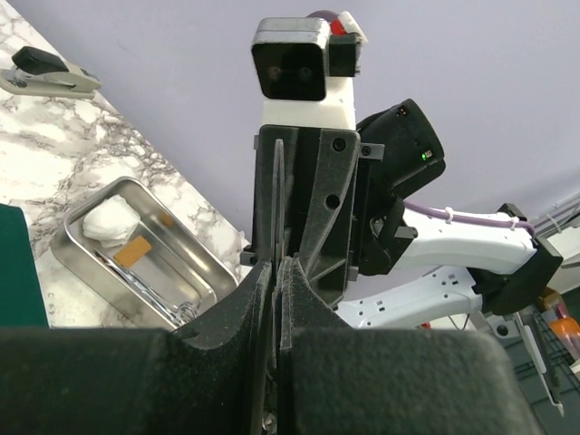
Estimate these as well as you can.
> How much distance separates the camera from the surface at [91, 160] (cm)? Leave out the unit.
51.4
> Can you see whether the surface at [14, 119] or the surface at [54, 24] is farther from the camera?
surface at [54, 24]
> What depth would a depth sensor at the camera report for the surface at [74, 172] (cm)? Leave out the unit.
47.6
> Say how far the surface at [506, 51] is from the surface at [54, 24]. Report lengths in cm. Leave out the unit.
76.5
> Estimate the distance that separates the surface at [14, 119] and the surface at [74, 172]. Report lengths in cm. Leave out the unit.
9.2
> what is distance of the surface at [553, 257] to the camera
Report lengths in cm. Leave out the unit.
39.1
